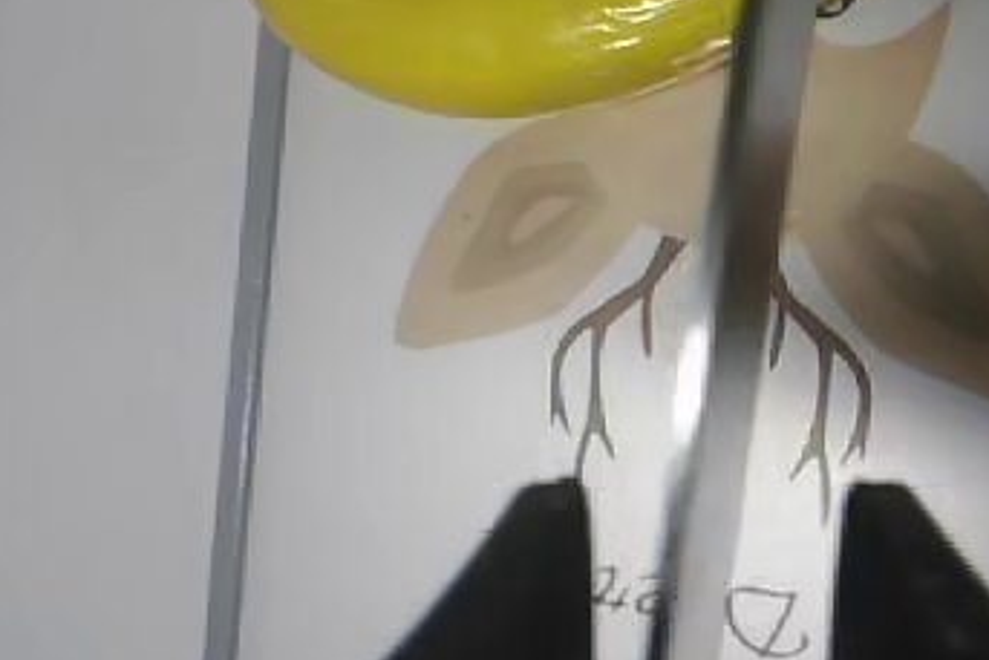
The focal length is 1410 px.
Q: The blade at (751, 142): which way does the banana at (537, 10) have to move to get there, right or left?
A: right
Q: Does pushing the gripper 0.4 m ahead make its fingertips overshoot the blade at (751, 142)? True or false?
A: true
